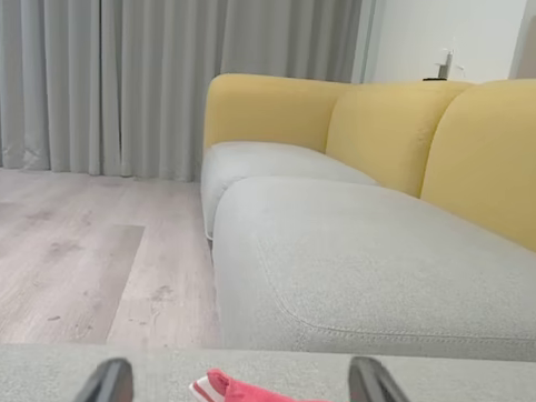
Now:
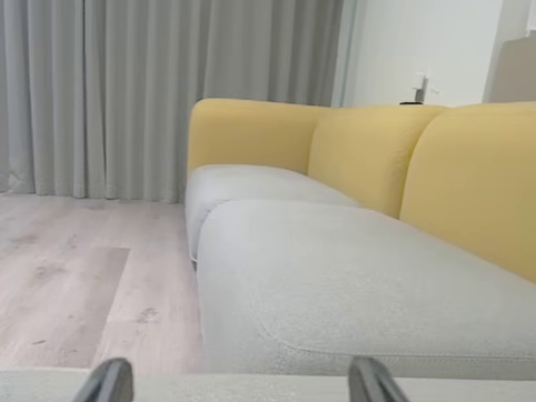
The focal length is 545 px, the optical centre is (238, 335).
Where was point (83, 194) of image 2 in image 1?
[99, 171]
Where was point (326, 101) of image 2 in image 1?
[346, 77]
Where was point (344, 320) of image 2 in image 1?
[366, 298]
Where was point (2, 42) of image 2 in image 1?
[18, 15]
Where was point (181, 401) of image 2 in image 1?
[202, 376]
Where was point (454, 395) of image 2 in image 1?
[479, 376]
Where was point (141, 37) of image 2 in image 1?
[159, 10]
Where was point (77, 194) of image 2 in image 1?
[92, 171]
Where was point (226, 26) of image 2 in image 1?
out of view
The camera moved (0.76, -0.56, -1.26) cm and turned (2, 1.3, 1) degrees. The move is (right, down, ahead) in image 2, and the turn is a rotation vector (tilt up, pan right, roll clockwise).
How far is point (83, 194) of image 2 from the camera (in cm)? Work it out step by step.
Same point in image 1: (99, 171)
Lens distortion: small
Corrected for the turn = (99, 171) rotated by (-2, -1.3, -1) degrees = (85, 193)
Disparity in x = 85 - 83 = 2 px, too small to triangulate
Estimated depth ~ 358.0 cm
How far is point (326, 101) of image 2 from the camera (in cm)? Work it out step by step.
Same point in image 1: (346, 77)
Lens distortion: small
Corrected for the turn = (346, 77) rotated by (-2, -1.3, -1) degrees = (327, 99)
Disparity in y = 99 - 101 = -2 px, too small to triangulate
Estimated depth ~ 355.1 cm
